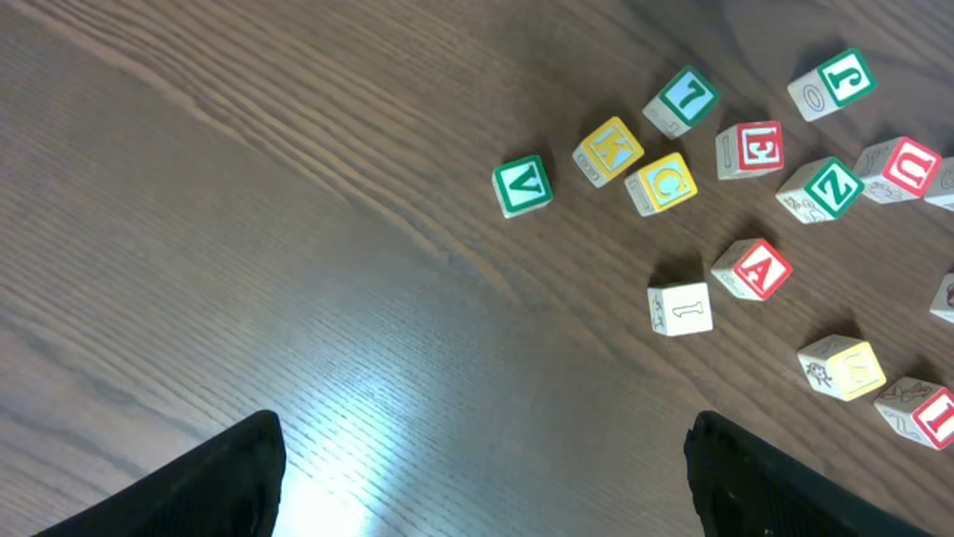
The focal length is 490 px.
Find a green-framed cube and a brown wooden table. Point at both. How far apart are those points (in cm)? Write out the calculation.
Green-framed cube: pixel (522, 185), depth ≈ 30.2 cm
Brown wooden table: pixel (224, 224), depth ≈ 33.1 cm
Difference across the image ≈ 20.3 cm
Depth difference = 33.1 − 30.2 = 2.9 cm
Total distance = √(difference across the image² + depth difference²) = √(20.3² + 2.9²) = 20.5 cm
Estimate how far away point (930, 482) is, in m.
0.334
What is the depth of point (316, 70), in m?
0.332
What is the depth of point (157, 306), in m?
0.330
